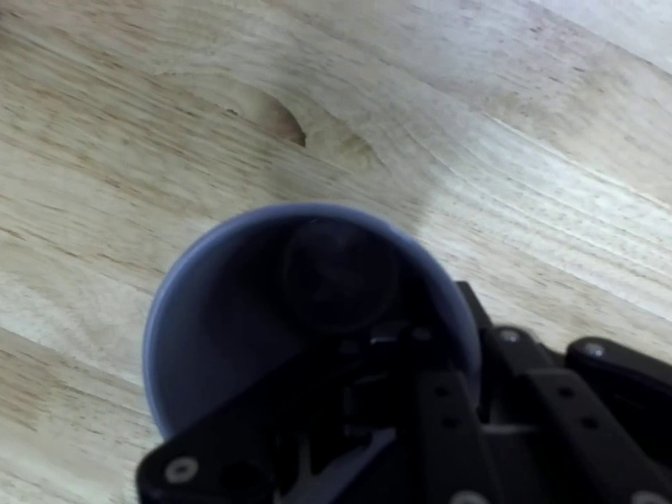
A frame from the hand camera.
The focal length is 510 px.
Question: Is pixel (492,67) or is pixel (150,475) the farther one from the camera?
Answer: pixel (492,67)

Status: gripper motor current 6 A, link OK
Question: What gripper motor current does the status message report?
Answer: 6 A

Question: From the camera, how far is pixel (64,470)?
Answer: 29.4 centimetres

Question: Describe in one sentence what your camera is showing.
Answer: A dark bluish-grey cup is seen from above on a light wooden surface, with black gripper parts reaching into the picture from the bottom.

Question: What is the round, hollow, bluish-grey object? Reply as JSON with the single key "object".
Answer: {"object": "cup"}

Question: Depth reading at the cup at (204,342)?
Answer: 17.1 centimetres

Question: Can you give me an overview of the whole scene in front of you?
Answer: I'm looking down at a light wooden surface with visible grain and a dark knot. A bluish-grey cup with a dark interior sits in the lower part of the view, and my black gripper, with visible screws, overlaps its near side.

